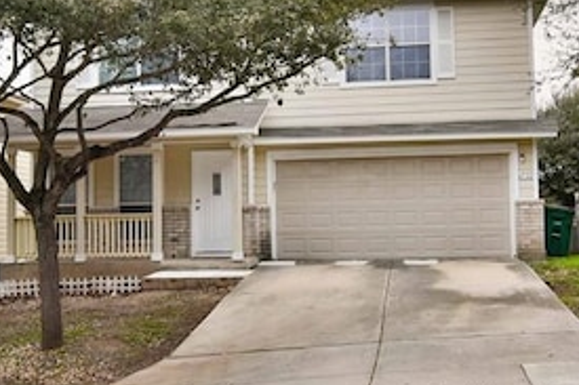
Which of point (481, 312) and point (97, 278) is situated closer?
point (481, 312)

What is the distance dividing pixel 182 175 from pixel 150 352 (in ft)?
24.8

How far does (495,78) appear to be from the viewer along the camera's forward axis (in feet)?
65.9

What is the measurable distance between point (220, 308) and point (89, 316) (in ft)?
7.05

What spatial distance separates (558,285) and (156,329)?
6635mm

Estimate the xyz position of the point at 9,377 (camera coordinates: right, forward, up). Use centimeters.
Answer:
(-351, 1230, -232)

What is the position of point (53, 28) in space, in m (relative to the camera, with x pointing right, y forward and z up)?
(-2.60, 10.74, 1.81)

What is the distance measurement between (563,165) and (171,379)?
2795 cm

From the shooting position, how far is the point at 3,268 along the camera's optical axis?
64.1 feet

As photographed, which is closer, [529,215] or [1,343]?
[1,343]

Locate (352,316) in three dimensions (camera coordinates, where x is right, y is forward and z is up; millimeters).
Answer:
(913, 14263, -1797)

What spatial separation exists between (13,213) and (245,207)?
482 cm

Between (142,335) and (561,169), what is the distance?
85.2ft

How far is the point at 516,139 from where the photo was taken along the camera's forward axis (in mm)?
19459

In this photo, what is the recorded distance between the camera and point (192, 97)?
15.6 m

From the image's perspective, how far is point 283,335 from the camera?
13.5 meters

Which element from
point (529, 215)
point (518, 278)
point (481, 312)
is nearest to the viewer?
point (481, 312)

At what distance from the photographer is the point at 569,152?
3667 centimetres

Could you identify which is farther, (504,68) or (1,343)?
(504,68)

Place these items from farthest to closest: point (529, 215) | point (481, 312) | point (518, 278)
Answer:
1. point (529, 215)
2. point (518, 278)
3. point (481, 312)

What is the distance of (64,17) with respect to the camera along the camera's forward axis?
1043 cm

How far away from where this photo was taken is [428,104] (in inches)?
795

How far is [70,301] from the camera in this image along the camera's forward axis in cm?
1775
